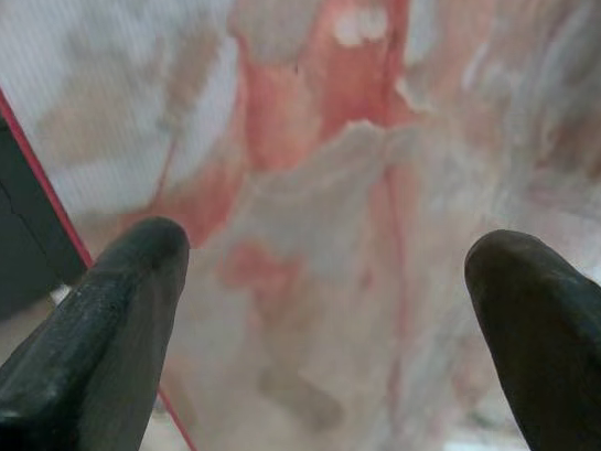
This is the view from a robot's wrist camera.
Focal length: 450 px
From the lens, the surface at [129, 272] is about 73 millimeters away.
The additional distance from the camera to the surface at [403, 350], beyond the surface at [400, 291], is 44 millimeters.
The surface at [376, 161] lies at roughly 195 millimeters from the camera.
For the surface at [506, 179] versus the surface at [424, 68], closer to the camera is the surface at [424, 68].
The z-distance from the camera to the surface at [382, 172] is 202 millimeters.
A string stretched from the surface at [129, 272] to the surface at [506, 179] would measure 291 millimeters.
